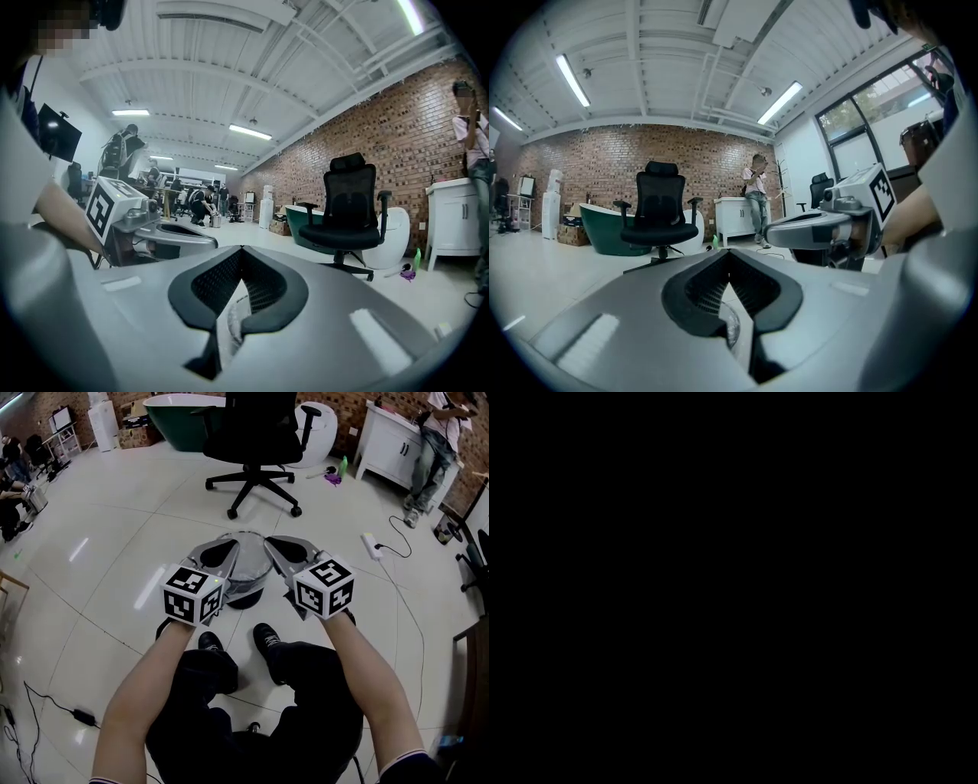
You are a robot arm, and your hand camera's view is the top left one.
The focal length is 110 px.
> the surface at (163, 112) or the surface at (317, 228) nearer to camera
surface at (317, 228)
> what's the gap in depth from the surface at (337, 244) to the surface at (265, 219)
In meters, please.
2.74
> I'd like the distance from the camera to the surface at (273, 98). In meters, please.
2.09
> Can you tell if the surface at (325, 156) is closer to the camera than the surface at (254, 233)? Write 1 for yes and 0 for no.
1
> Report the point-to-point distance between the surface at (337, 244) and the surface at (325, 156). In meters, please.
2.20
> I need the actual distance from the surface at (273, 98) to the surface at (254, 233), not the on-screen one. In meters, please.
3.08
